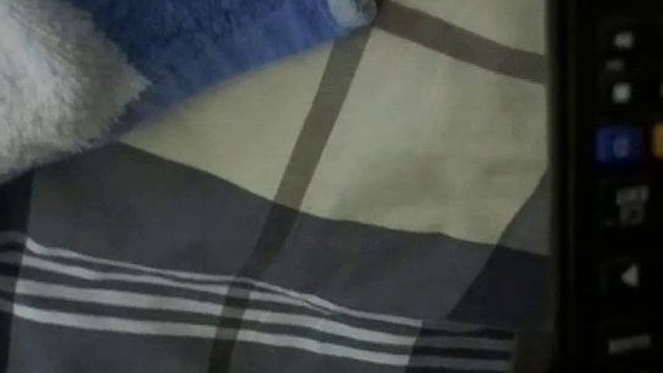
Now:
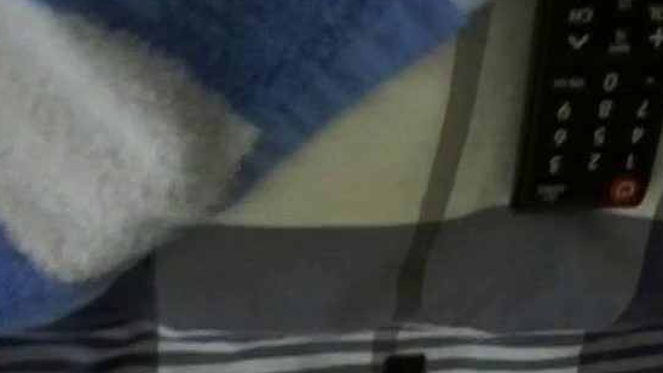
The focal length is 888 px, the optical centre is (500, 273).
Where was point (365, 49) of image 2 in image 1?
[255, 34]
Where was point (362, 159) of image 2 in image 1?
[240, 130]
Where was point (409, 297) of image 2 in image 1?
[266, 258]
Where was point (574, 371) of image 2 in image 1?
[405, 358]
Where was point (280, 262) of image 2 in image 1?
[151, 205]
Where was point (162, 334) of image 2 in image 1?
[28, 249]
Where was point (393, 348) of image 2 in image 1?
[244, 305]
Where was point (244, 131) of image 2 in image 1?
[135, 80]
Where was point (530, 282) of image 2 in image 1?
[376, 269]
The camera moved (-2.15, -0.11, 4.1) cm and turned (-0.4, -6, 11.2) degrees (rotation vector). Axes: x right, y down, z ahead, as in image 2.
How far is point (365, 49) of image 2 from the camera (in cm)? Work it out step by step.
In image 1: (255, 34)
Lens distortion: small
Corrected for the turn = (255, 34) rotated by (0.4, 6, -11.2) degrees = (311, 76)
Disparity in x = 311 - 365 = -54 px
Pixels from centre = 311 - 500 = -189 px
Depth = (focal length · move right - pixels from centre · move ahead) / disparity = (888 · (-2.15) - (-189) · 4.1) / (-54) = (-1909.2 - (-774.9)) / (-54) = -1134.3 / (-54) = 21.0 cm
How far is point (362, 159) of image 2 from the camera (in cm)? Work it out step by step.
In image 1: (240, 130)
Lens distortion: small
Corrected for the turn = (240, 130) rotated by (0.4, 6, -11.2) degrees = (315, 170)
Disparity in x = 315 - 362 = -47 px
Pixels from centre = 315 - 500 = -185 px
Depth = (focal length · move right - pixels from centre · move ahead) / disparity = (888 · (-2.15) - (-185) · 4.1) / (-47) = (-1909.2 - (-758.5)) / (-47) = -1150.7 / (-47) = 24.5 cm
